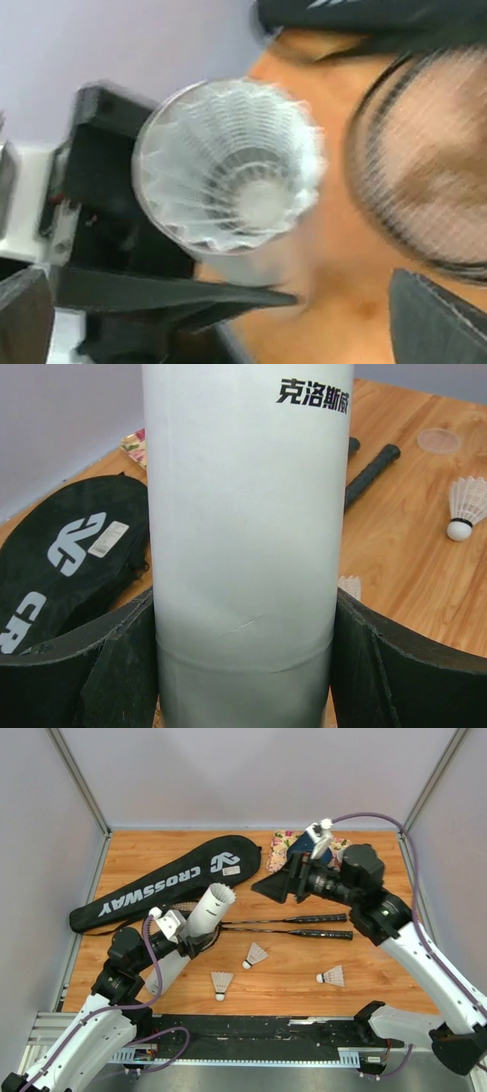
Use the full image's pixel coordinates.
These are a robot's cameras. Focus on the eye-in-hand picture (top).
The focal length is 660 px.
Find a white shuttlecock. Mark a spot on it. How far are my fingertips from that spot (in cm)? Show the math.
Where the fingertips would meet: pixel (193, 285), depth ≈ 14.9 cm
White shuttlecock: pixel (229, 167), depth ≈ 25.4 cm
Forward = object depth - fingertip depth = 25.4 - 14.9 = 10.5 cm
Right of the fingertips ≈ 0.9 cm
Down from the fingertips ≈ -3.3 cm
Distance = sqrt(forward^2 + right^2 + down^2) = sqrt(10.5^2 + 0.9^2 + (-3.3)^2) = 11.0 cm
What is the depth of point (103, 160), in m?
0.346
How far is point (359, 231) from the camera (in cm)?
59.3
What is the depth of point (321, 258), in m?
0.612
